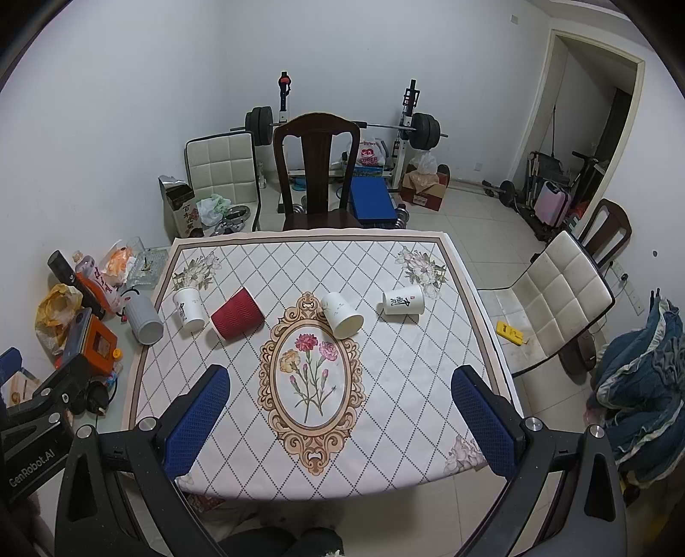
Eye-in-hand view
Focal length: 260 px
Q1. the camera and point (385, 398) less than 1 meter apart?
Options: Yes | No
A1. Yes

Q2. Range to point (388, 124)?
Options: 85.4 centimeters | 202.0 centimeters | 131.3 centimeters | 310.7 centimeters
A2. 202.0 centimeters

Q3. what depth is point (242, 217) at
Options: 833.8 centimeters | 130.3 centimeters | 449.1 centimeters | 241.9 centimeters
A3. 130.3 centimeters

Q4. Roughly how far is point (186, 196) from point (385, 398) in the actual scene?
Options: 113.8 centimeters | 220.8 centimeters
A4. 113.8 centimeters

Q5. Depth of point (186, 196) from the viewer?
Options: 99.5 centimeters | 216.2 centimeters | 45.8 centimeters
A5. 99.5 centimeters

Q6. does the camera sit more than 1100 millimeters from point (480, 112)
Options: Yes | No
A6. Yes

